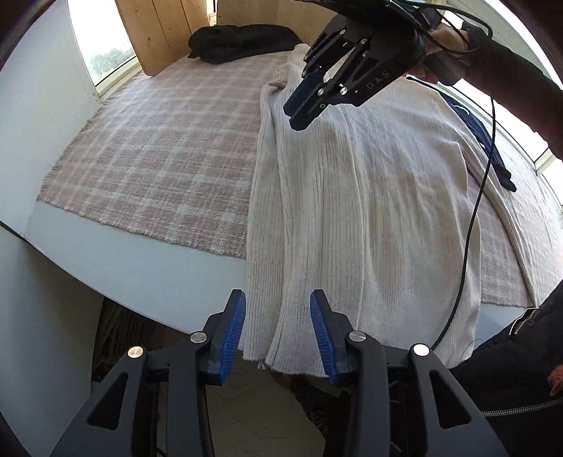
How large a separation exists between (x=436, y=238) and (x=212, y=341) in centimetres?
20.8

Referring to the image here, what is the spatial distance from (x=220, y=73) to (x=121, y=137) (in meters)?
0.195

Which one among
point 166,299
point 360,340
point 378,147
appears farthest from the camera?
point 378,147

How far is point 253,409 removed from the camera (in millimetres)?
640

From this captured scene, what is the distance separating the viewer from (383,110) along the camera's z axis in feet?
0.811

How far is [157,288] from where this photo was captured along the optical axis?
15.0 centimetres

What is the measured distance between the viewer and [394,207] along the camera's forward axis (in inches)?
7.18

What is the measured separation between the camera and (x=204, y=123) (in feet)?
0.754

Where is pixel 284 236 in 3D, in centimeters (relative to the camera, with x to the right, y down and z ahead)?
(0.2, 0.6, 16.5)

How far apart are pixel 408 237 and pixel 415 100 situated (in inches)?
11.17

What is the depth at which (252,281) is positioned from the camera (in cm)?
15.3

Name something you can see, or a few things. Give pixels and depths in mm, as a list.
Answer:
- sweater (370, 210): 177 mm

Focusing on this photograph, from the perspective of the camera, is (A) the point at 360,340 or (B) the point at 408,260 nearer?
(A) the point at 360,340

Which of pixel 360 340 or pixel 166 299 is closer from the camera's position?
pixel 360 340

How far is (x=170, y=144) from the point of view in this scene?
21.3cm

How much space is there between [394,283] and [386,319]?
0.100 ft

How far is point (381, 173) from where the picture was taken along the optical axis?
19.6 cm

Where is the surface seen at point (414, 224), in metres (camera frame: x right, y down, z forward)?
(0.126, -0.005, 0.178)
